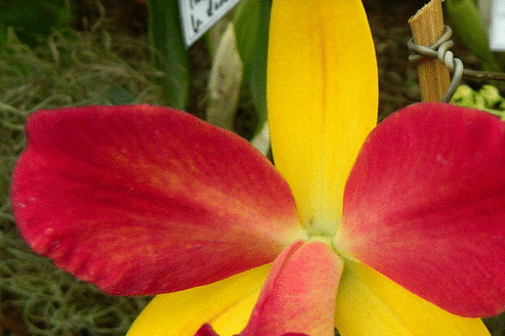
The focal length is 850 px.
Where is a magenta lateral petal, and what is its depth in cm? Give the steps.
Position in the image: (149, 198)
Opposite edges: (13, 175), (298, 224)
Apparent span = √((298 - 13)² + (224 - 175)²) = 289 px
True span ≈ 5.9 cm
Distance = focal length × true span / apparent span = 850 × 5.9 / 289 = 17.4 cm
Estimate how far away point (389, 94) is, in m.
0.386
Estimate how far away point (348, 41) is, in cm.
18.1
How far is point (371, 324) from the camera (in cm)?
18.5
